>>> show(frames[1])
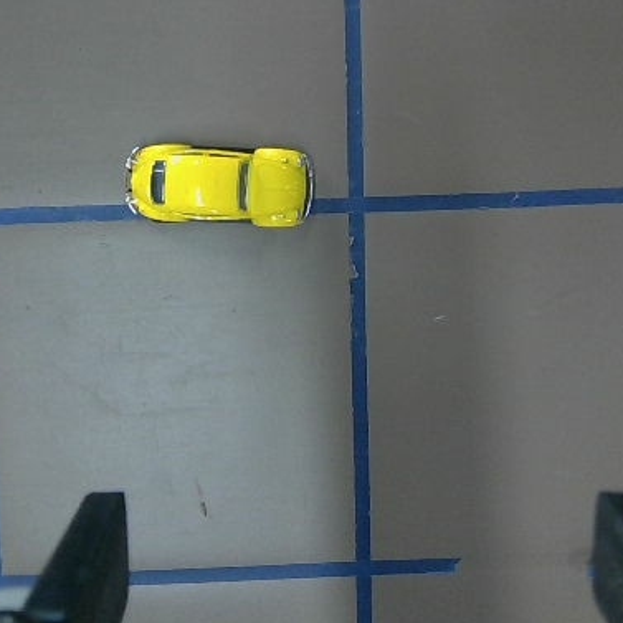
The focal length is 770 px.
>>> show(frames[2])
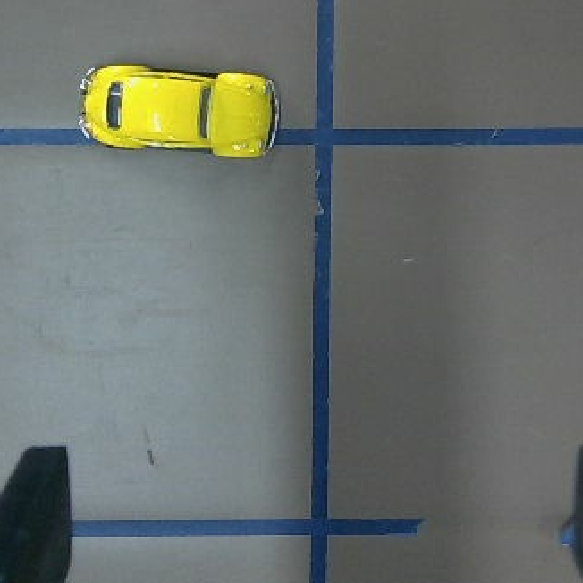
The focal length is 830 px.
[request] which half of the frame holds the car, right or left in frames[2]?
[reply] Left.
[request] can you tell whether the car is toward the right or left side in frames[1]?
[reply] Left.
